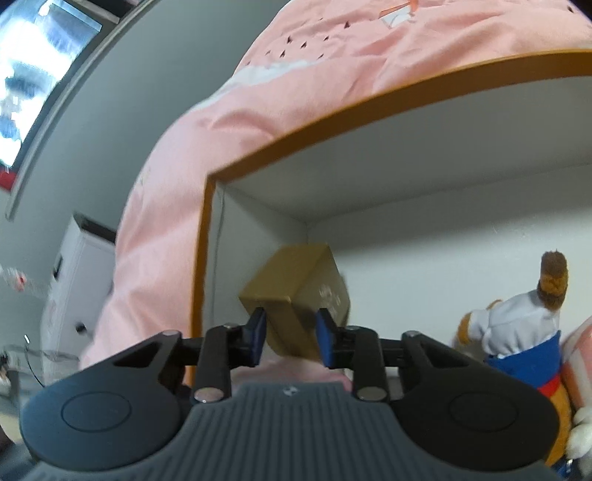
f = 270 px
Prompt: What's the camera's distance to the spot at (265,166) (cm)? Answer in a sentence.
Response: Measured from the camera, the spot at (265,166) is 16.7 centimeters away.

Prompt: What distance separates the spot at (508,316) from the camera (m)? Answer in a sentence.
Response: From the lens, the spot at (508,316) is about 0.105 meters away.

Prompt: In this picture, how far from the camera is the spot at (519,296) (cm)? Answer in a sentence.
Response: The camera is separated from the spot at (519,296) by 10.6 centimeters.

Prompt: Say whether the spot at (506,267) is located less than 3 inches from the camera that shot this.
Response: No

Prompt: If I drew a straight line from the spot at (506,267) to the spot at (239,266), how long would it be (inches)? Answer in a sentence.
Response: Between the spot at (506,267) and the spot at (239,266), the distance is 7.3 inches.

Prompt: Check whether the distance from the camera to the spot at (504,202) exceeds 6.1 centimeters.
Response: Yes

